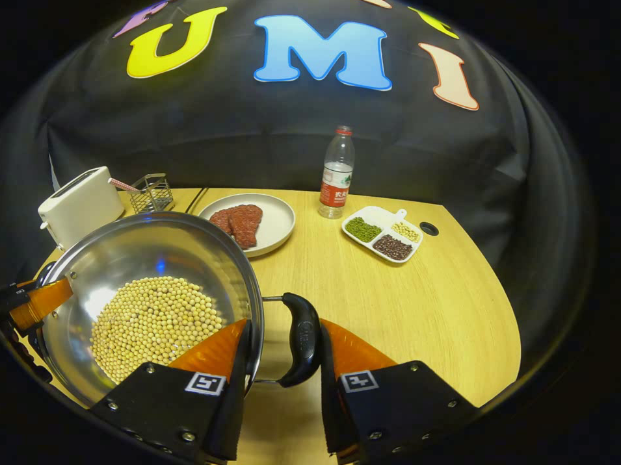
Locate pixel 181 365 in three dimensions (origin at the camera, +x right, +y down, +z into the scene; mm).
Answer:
(-55, 69, 62)

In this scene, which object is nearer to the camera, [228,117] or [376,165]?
[228,117]

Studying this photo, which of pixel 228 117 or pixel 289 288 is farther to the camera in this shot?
pixel 228 117

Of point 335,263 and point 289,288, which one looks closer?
point 289,288

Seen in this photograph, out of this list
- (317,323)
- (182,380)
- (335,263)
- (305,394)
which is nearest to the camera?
(182,380)

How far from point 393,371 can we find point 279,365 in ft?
0.639

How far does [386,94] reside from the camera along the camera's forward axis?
0.398m

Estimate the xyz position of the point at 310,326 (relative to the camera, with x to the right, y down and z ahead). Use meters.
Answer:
(0.002, 0.066, 0.118)

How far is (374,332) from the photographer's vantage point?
0.255 meters

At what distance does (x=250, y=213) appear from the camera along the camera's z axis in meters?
0.422

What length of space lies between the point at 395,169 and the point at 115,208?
0.769 metres

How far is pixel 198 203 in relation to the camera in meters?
0.479

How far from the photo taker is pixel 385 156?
514mm

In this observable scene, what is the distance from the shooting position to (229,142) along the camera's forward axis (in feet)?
1.570

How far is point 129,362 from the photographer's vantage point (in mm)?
103

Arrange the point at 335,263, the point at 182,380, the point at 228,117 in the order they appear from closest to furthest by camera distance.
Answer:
1. the point at 182,380
2. the point at 335,263
3. the point at 228,117

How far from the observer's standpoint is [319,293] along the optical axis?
1.007 feet

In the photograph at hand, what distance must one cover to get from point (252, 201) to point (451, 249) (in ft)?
1.632

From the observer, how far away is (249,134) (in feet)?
1.541

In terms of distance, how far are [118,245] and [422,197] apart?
0.741 m

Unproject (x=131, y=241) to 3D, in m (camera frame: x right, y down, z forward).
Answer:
(-0.217, 0.012, 0.186)

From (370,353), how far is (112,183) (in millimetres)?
513

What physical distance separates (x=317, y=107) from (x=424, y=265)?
473 millimetres
